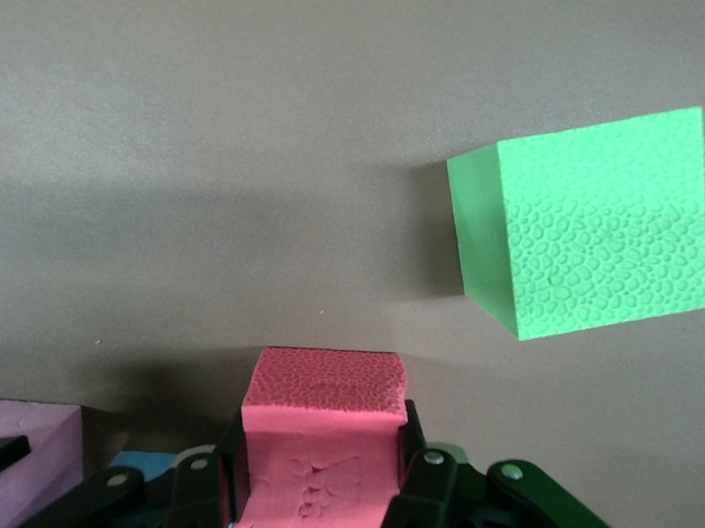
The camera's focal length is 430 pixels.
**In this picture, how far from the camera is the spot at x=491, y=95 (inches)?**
About 6.9 inches from the camera.

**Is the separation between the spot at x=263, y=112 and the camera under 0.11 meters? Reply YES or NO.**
NO

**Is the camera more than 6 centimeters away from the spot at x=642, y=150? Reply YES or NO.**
YES

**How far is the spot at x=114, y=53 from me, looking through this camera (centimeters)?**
17.0 centimeters.

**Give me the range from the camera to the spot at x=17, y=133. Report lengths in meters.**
Around 0.173 meters.

